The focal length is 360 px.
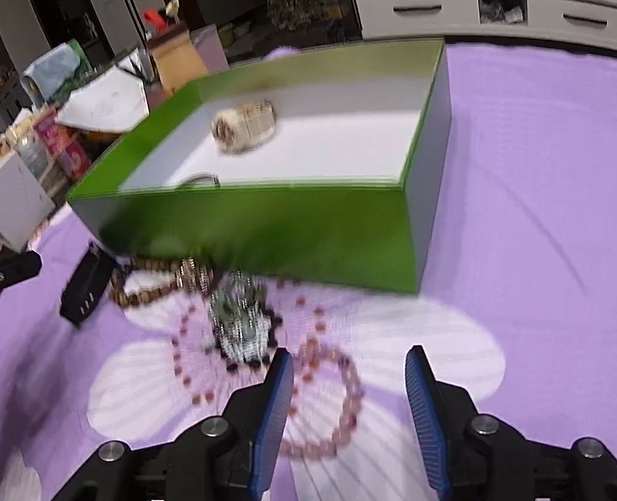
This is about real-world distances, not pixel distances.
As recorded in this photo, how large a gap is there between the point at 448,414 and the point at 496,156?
0.746ft

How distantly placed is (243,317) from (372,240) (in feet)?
0.308

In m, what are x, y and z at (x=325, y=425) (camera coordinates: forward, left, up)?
(0.154, -0.006, -0.081)

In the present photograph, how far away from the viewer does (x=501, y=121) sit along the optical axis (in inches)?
10.78

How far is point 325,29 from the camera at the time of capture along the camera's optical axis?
154.7 cm

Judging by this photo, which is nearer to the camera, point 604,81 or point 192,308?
point 192,308

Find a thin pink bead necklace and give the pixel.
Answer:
[351,403]

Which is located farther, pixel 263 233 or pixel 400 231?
pixel 263 233

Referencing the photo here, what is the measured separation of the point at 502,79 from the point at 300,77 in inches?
8.75

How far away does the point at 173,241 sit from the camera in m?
0.234

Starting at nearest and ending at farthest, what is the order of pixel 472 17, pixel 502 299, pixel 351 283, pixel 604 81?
pixel 502 299, pixel 351 283, pixel 604 81, pixel 472 17

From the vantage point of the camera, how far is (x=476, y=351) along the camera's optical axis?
0.154 metres

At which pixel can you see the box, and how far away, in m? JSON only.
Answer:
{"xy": [327, 228], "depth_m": 0.167}

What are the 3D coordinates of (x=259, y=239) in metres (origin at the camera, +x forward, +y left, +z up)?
(0.195, 0.027, 0.006)

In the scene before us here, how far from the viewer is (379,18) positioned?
5.010 feet

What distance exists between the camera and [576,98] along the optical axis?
0.897ft

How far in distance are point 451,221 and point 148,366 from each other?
0.213 meters

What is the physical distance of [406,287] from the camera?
18.1cm

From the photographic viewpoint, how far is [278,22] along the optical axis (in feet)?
5.849
